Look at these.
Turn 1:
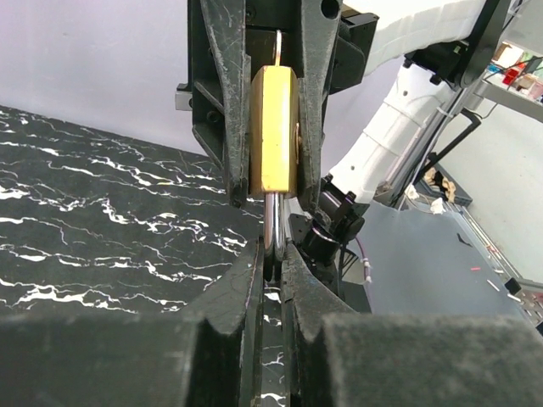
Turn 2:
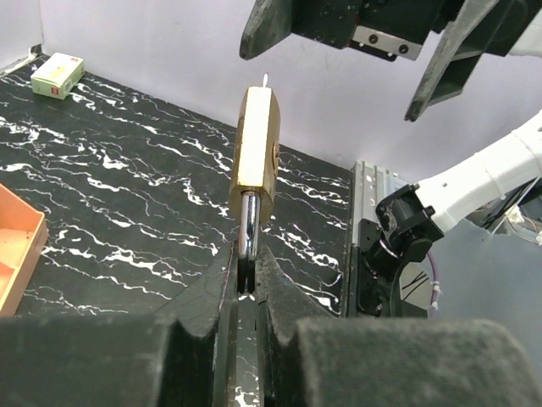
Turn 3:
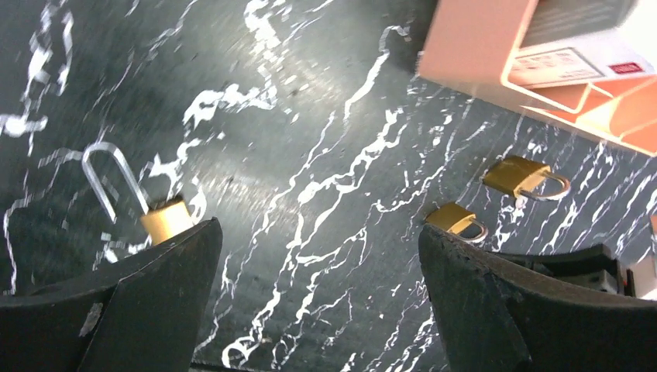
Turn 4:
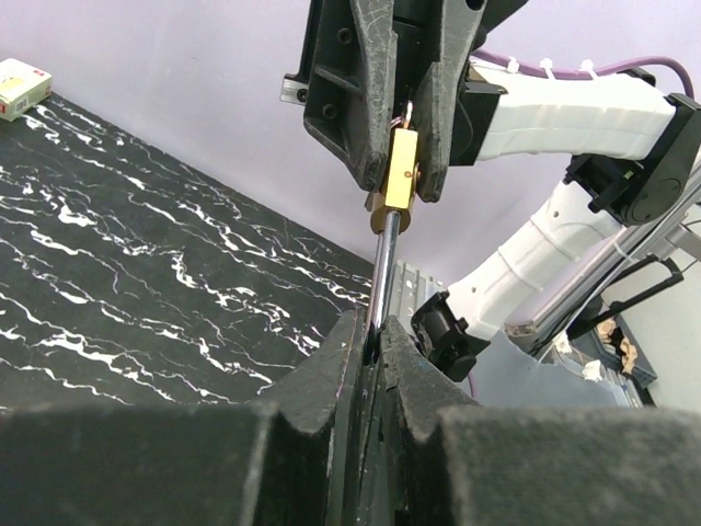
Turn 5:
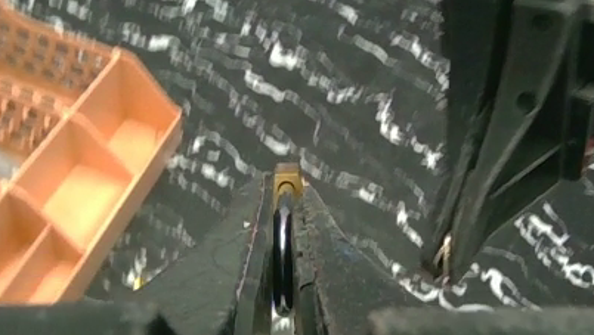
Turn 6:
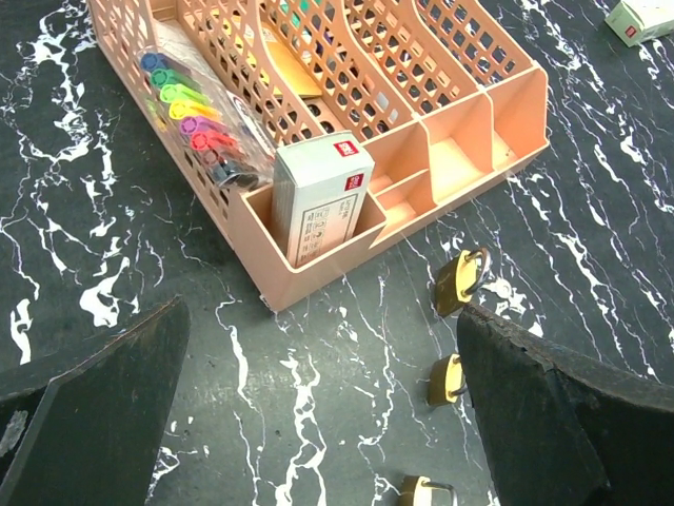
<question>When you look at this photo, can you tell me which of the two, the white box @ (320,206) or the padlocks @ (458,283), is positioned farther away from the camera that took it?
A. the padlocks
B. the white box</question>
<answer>A</answer>
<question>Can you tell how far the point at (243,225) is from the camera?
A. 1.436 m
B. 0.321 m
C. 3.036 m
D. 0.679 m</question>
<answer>B</answer>
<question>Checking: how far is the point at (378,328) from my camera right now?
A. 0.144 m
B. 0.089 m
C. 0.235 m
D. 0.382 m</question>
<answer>D</answer>
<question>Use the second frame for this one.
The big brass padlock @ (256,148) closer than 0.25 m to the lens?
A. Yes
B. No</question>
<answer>A</answer>
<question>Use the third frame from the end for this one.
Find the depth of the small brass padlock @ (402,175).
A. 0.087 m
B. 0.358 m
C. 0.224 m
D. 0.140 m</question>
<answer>D</answer>
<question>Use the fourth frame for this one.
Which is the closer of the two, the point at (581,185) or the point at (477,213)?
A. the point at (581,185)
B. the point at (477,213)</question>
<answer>A</answer>
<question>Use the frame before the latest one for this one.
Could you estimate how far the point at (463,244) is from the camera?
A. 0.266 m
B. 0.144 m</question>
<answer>A</answer>
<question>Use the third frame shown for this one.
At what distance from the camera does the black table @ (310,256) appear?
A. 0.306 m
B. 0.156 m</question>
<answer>A</answer>
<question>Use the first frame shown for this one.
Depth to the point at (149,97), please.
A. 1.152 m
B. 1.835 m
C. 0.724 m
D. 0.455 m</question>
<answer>C</answer>
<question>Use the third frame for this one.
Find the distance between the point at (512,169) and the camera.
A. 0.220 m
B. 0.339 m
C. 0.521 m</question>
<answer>B</answer>
